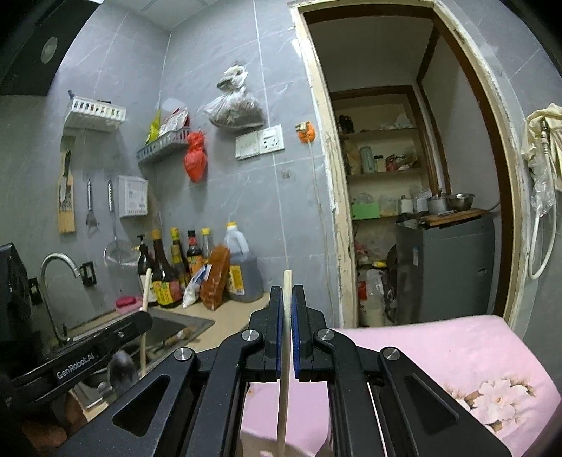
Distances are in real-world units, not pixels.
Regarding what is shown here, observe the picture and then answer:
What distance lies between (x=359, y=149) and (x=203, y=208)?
1562mm

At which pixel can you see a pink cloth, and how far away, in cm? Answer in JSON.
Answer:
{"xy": [439, 352], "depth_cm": 25.5}

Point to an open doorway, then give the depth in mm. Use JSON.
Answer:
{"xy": [414, 176], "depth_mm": 1650}

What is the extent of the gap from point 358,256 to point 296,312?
1857mm

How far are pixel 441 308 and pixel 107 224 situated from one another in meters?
1.539

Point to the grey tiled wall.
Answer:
[91, 207]

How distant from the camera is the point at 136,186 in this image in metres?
0.675

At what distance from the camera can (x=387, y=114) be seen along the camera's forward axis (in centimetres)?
163.2

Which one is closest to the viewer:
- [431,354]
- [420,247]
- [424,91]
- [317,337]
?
[317,337]

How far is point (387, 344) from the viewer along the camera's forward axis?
308mm

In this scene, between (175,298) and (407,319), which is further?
(407,319)

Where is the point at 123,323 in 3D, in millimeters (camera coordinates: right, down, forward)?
(-131, 71, 131)

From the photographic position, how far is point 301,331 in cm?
8.2

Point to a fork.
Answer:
(287, 282)

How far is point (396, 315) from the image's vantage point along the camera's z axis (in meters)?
1.396

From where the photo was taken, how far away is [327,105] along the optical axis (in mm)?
592

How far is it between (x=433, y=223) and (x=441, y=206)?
11.37 inches

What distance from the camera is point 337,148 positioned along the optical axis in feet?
2.025

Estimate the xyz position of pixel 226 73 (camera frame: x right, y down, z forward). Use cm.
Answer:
(-20.2, -58.3, 59.0)

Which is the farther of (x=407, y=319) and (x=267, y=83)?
(x=407, y=319)

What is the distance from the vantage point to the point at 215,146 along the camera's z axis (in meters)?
0.721
